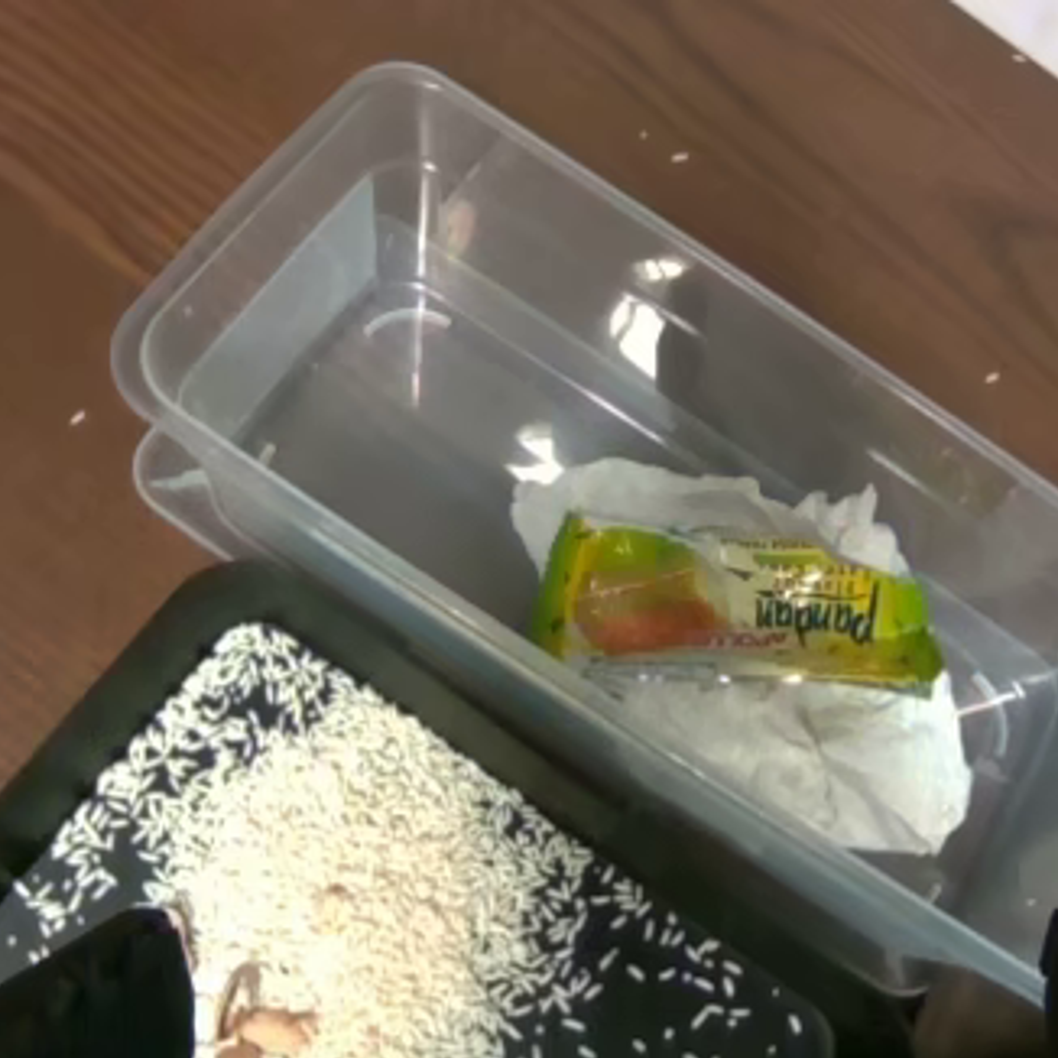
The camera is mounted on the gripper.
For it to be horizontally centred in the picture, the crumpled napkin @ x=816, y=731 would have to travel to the left.
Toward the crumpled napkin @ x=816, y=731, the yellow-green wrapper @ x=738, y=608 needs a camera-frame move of 0.027 m right, 0.041 m down and 0.003 m forward.
